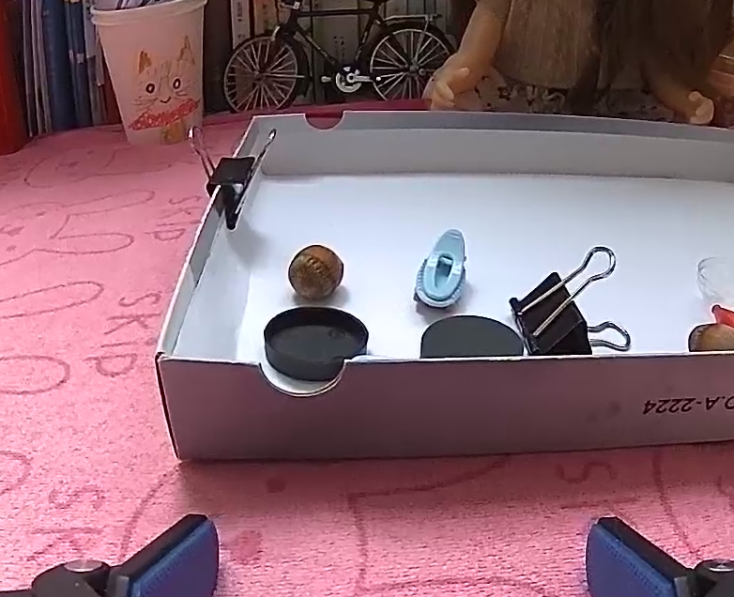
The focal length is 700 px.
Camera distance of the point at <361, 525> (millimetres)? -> around 169 millimetres
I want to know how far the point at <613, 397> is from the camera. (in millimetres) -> around 178 millimetres
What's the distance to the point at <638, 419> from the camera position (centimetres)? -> around 18.2 centimetres
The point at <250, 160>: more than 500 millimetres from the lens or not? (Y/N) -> N
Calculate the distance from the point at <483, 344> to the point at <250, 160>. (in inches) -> around 5.3 inches
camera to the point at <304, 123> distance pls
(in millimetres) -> around 368 millimetres
